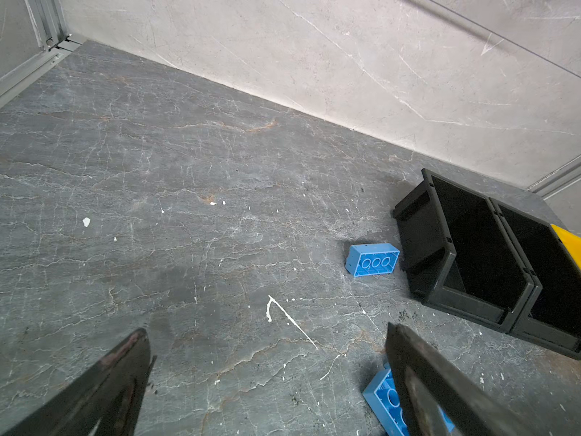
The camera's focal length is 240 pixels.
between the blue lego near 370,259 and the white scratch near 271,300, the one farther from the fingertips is the blue lego.
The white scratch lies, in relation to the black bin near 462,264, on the left side of it in the image.
